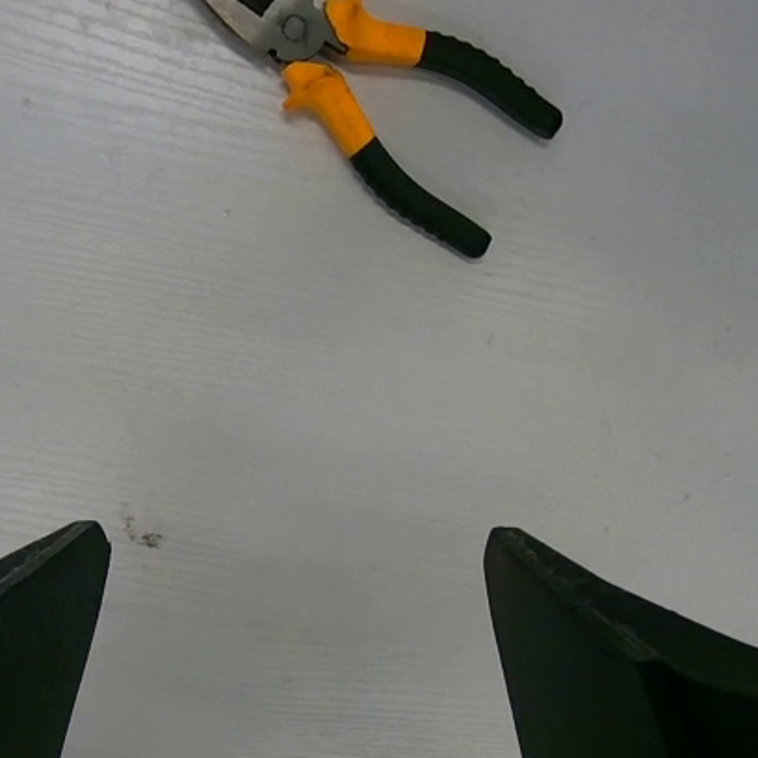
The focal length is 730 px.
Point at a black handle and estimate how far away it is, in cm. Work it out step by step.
Pixel: (450, 56)
Edges: (426, 44), (561, 123)
Apparent size = sqrt((561 - 426)^2 + (123 - 44)^2) = 156 px
Actual size: about 5.7 cm
Depth = focal length * actual size / apparent size = 730 * 5.7 / 156 = 26.7 cm
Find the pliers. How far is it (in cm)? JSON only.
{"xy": [288, 32], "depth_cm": 24.1}
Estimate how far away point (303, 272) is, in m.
0.272
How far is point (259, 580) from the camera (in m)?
0.301
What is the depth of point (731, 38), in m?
0.272
